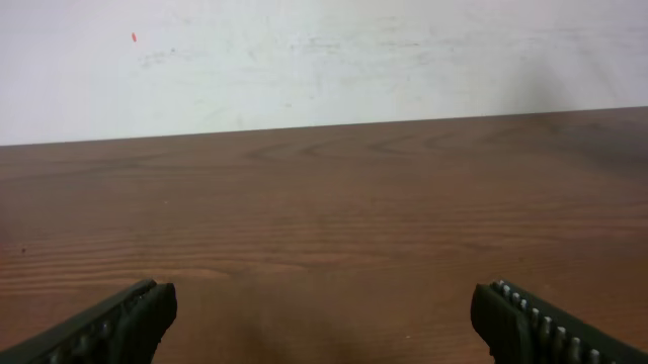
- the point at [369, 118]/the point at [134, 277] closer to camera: The point at [134, 277].
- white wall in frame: Y.
